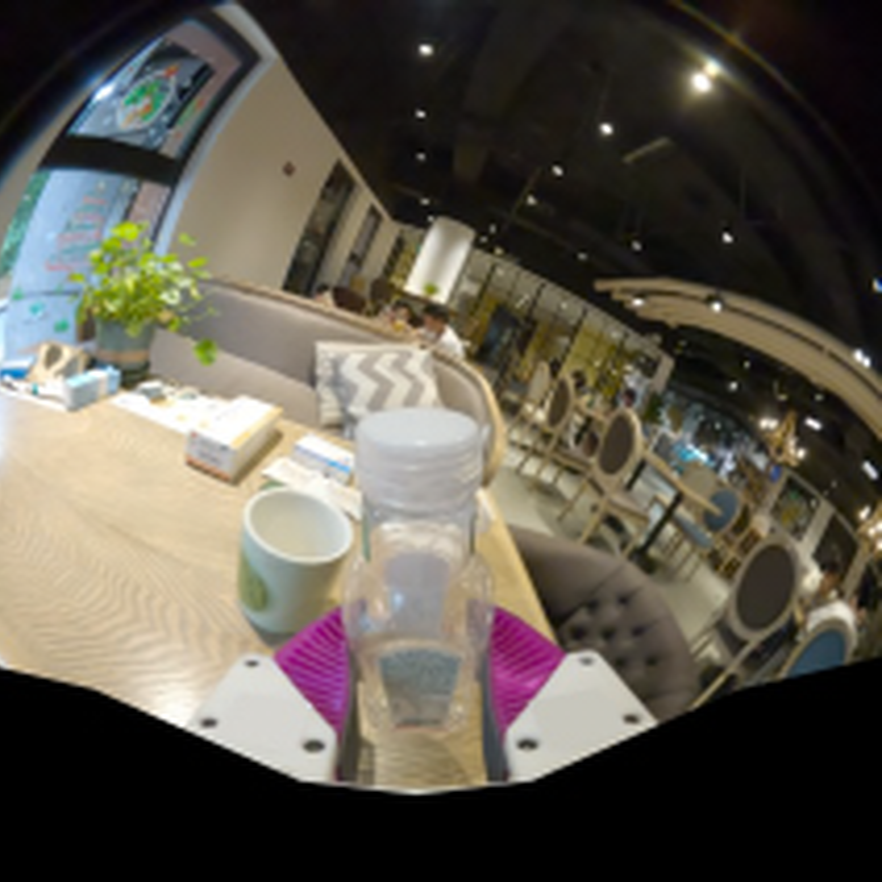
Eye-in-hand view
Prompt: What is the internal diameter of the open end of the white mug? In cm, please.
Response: 7.9cm.

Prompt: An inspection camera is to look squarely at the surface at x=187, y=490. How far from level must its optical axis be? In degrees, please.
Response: 90°.

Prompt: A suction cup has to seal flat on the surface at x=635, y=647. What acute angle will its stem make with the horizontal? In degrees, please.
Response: 26°.

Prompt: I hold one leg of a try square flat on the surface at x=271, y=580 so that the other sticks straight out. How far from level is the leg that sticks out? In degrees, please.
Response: 1°.

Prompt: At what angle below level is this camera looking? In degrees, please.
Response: 17°.

